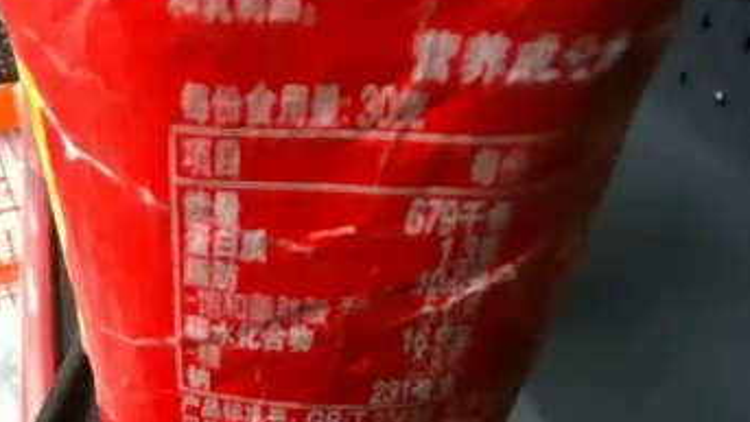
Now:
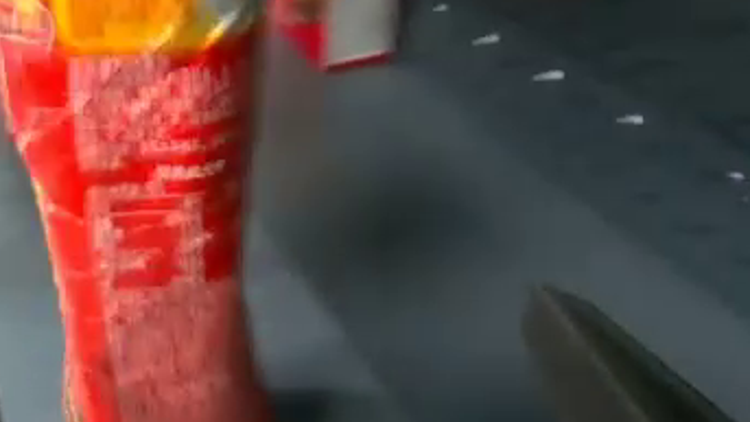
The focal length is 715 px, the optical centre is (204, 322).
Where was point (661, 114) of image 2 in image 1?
out of view
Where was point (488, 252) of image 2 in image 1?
out of view
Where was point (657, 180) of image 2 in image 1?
out of view
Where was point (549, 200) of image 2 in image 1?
out of view
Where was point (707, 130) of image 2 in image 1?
out of view
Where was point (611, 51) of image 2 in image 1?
out of view
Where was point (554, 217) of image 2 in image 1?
out of view
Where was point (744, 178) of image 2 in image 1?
out of view
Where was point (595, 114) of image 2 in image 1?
out of view
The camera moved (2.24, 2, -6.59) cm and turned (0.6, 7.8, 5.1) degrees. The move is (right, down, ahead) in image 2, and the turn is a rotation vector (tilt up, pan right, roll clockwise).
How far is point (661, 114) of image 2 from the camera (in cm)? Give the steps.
Same point in image 1: out of view, so can't triangulate
Estimated depth ≈ 29.1 cm
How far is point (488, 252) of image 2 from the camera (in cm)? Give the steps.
Same point in image 1: out of view, so can't triangulate
Estimated depth ≈ 33.4 cm
